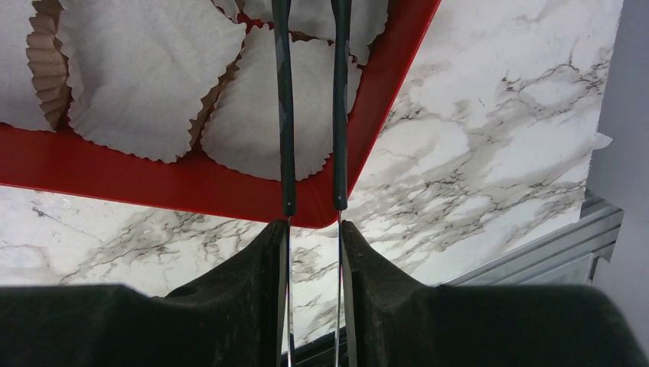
1. quick q: the point at (279, 308) farther from cam than the point at (47, 79)? Yes or no?
No.
2. depth from camera for the point at (66, 171)
Answer in a sentence.
It's about 13.9 cm away.
3. What's the camera depth reading for the point at (259, 297)? Tell me briefly.
8.2 cm or so.
4. The point at (523, 345) further away than the point at (380, 27)? Yes or no?
No.
